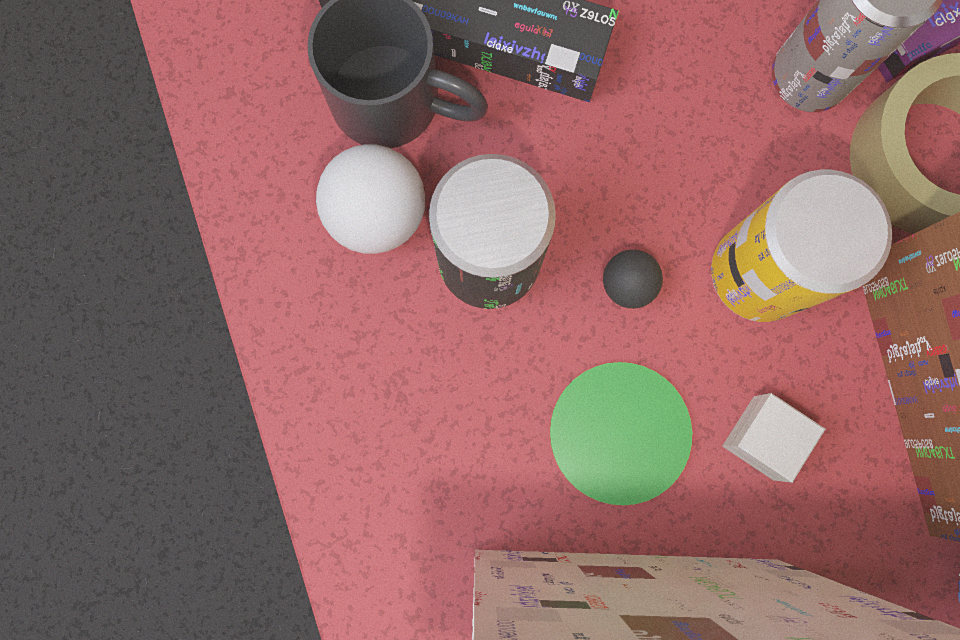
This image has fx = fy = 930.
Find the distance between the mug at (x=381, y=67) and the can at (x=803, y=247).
29.8 cm

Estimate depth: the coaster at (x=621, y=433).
58.5 cm

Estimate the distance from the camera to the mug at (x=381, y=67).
61.6 cm

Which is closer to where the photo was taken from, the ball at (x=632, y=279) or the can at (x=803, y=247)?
The can

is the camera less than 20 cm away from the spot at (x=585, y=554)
Nope

